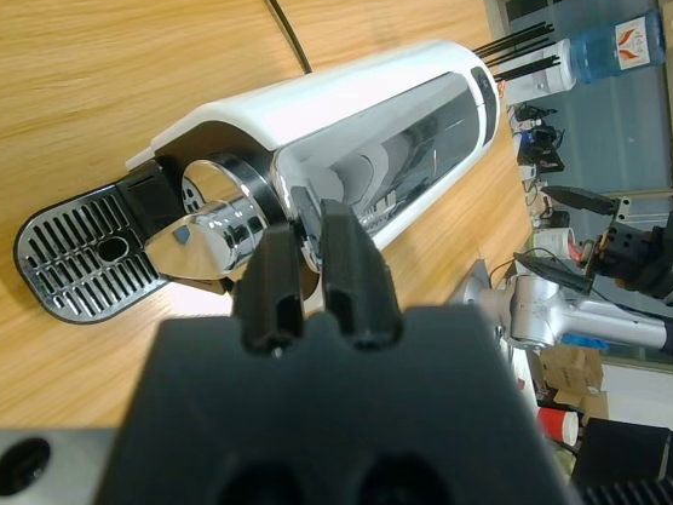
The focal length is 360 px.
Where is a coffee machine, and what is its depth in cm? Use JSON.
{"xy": [374, 135], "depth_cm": 16.5}
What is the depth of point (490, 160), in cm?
79.1
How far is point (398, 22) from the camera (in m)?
0.563
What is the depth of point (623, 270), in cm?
37.7
